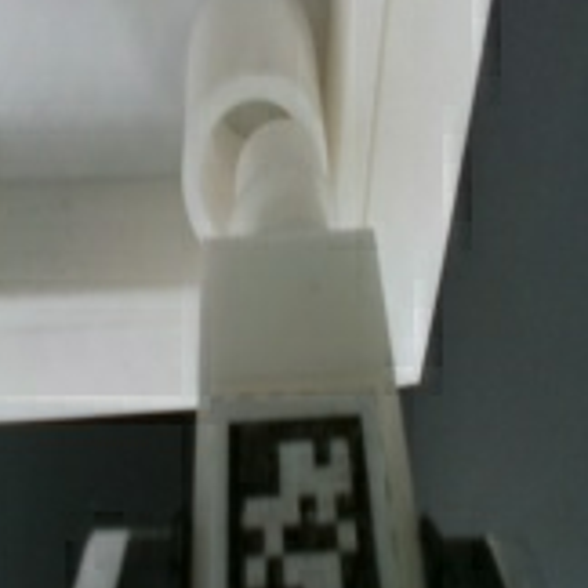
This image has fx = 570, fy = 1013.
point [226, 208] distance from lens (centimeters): 14.1
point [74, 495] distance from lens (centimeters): 22.4
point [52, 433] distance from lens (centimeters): 20.8
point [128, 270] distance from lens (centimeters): 14.7
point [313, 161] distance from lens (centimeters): 12.1
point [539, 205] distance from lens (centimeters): 18.3
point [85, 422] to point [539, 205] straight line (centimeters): 16.0
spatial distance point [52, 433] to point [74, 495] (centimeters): 2.3
